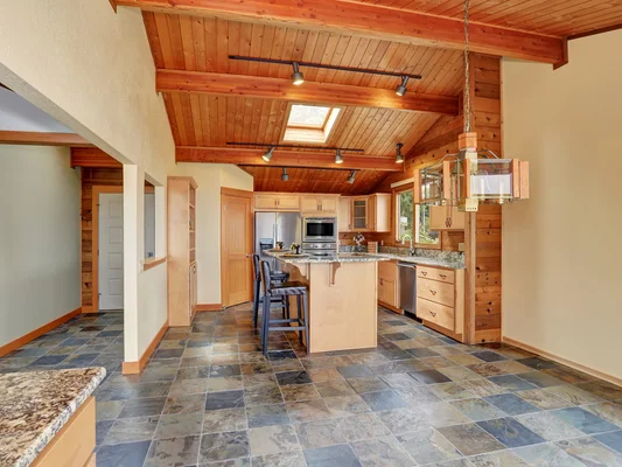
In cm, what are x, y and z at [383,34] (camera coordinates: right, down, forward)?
(62, -172, 283)

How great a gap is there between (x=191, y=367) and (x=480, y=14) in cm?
410

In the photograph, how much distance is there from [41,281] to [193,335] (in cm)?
196

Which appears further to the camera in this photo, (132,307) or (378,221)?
(378,221)

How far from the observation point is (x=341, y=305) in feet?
11.7

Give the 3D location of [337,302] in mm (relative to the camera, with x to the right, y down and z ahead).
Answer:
(288, 756, 3547)

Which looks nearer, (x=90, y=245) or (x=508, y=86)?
(x=508, y=86)

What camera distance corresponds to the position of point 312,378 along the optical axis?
2829 mm

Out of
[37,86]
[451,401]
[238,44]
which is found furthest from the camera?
[238,44]

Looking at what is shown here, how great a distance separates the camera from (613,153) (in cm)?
277

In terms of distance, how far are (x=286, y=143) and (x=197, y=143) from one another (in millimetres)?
1387

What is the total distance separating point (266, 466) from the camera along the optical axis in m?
1.76

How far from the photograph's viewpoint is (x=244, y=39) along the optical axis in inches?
134

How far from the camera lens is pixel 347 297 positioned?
3.57m

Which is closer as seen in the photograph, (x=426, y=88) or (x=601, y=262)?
(x=601, y=262)

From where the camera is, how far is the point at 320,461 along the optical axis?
1.80 meters

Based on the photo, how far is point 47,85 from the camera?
1488 mm

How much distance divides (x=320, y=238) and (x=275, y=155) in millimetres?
1826

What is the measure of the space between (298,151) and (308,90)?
1584mm

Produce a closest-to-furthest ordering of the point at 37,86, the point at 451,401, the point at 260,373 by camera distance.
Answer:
the point at 37,86 → the point at 451,401 → the point at 260,373

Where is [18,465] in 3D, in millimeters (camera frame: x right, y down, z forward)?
(-521, 412, 566)

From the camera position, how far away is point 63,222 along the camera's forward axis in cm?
445

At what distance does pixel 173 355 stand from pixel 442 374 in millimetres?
2643
